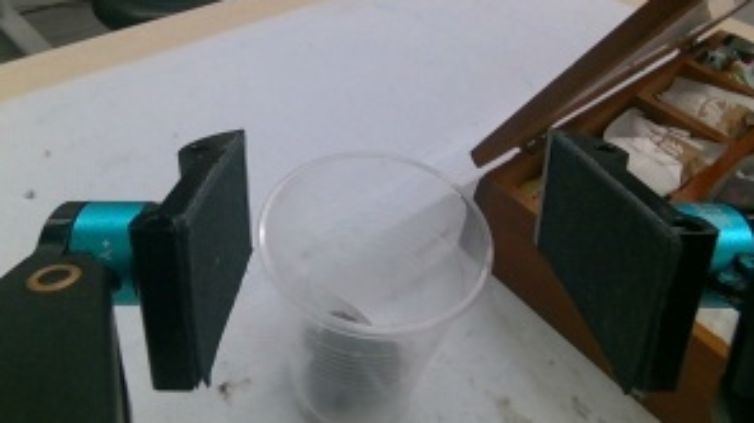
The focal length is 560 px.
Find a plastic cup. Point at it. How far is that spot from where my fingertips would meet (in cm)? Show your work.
Where the fingertips would meet: at (393, 202), depth ≈ 11.4 cm
Plastic cup: at (375, 238), depth ≈ 20.3 cm
Ahead = object depth - fingertip depth = 20.3 - 11.4 = 8.9 cm
Right of the fingertips ≈ 0.1 cm
Down from the fingertips ≈ 1.9 cm
Total distance = sqrt(ahead^2 + right^2 + down^2) = sqrt(8.9^2 + 0.1^2 + 1.9^2) = 9.1 cm
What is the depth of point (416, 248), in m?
0.196
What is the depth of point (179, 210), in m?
0.078
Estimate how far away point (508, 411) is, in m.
0.224
